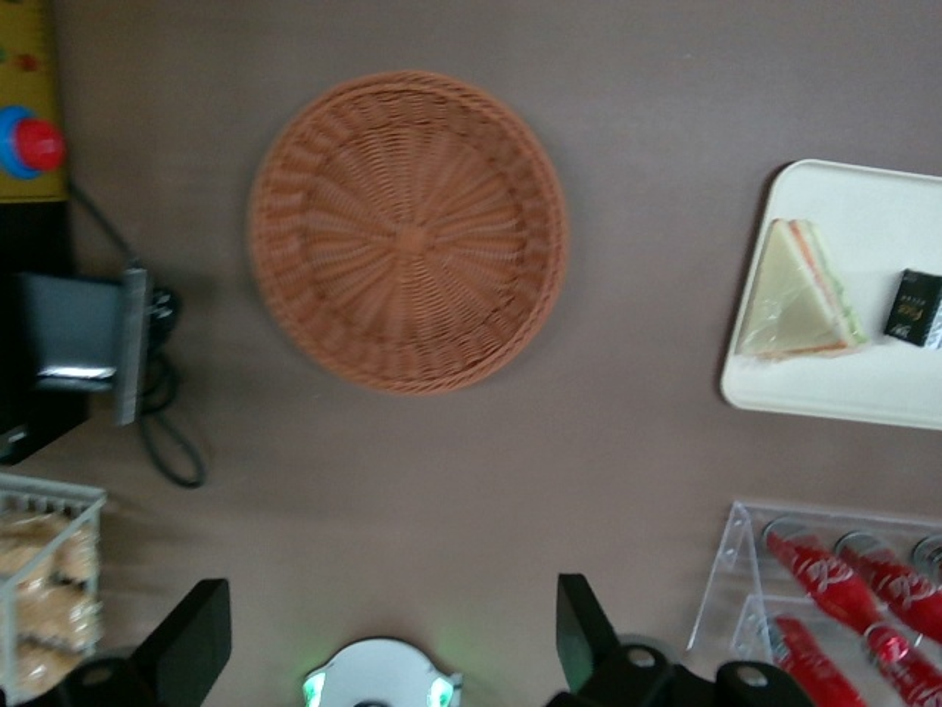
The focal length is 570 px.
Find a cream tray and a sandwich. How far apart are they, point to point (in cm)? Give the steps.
Cream tray: at (867, 386), depth ≈ 64.0 cm
Sandwich: at (801, 290), depth ≈ 60.2 cm
Gap in the image plane ≈ 14.2 cm
Depth gap = 64.0 - 60.2 = 3.8 cm
Total distance = sqrt(gap in the image plane^2 + depth gap^2) = sqrt(14.2^2 + 3.8^2) = 14.7 cm
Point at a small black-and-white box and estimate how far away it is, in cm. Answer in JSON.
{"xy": [919, 308], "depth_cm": 57.7}
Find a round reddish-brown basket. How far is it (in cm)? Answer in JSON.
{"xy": [408, 233], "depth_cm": 56.6}
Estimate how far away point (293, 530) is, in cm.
67.7
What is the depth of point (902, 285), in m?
0.60
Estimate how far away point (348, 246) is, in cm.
56.9
